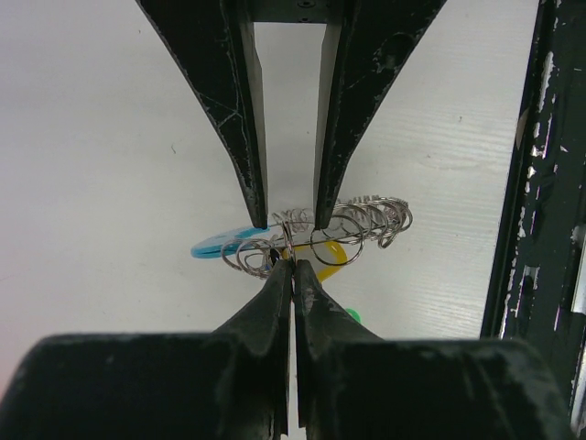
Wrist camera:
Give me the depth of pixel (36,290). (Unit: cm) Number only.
40.1

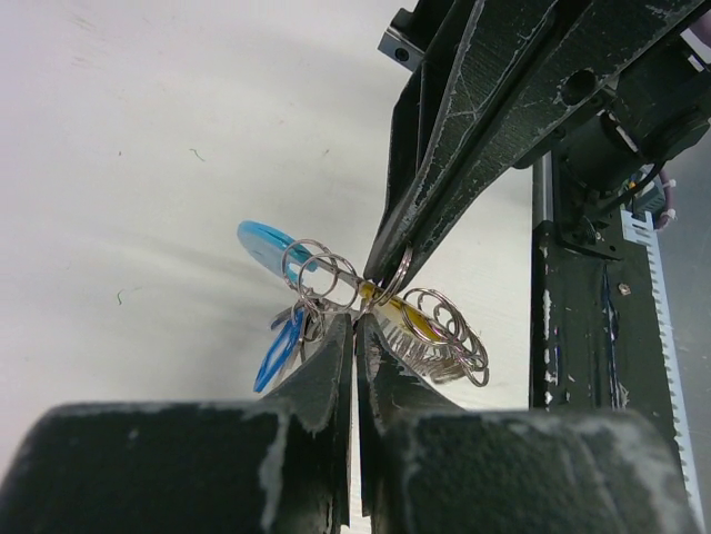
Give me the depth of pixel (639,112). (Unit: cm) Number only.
34.6

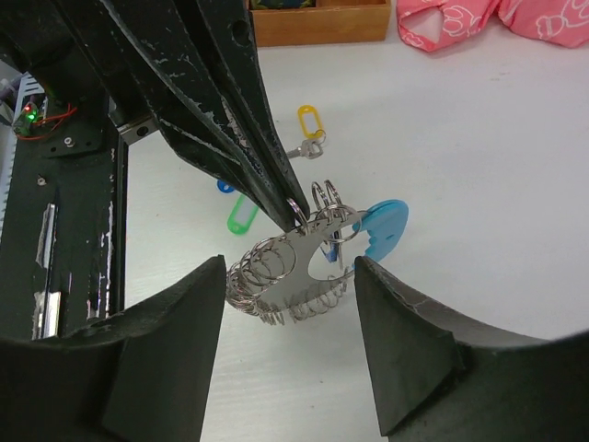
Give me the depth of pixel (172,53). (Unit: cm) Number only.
12.3

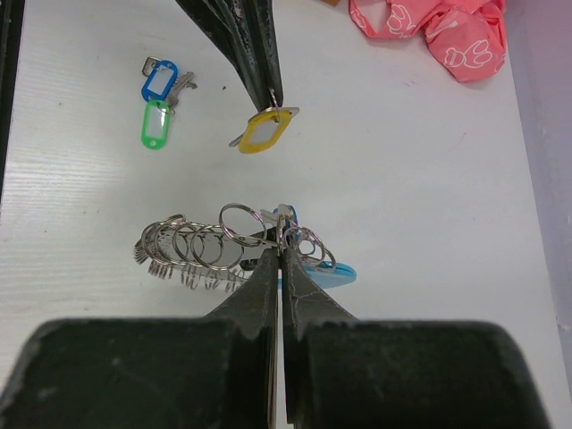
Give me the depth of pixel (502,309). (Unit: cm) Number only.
48.8

